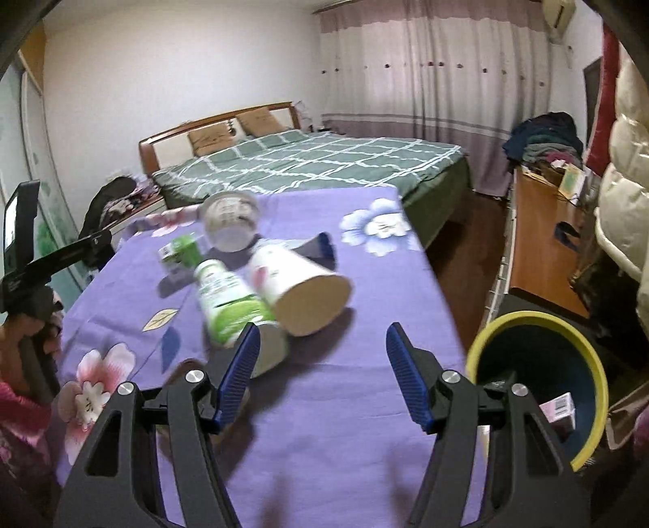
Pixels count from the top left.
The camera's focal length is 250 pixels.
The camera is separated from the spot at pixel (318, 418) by 15.4 centimeters.
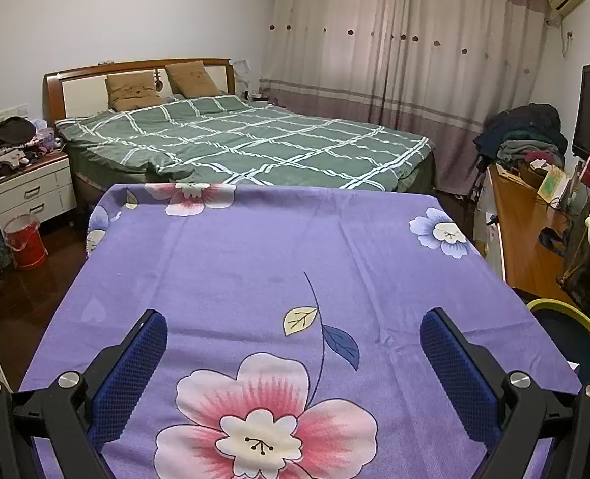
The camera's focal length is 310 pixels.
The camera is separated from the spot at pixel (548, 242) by 86.4 centimeters.
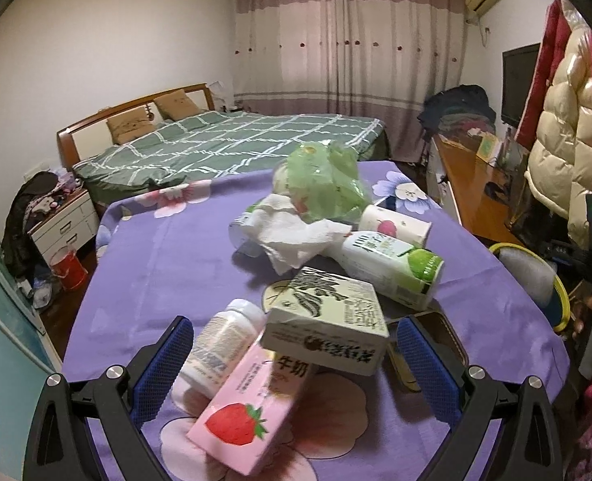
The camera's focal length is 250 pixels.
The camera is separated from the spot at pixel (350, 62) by 232.6 centimeters.
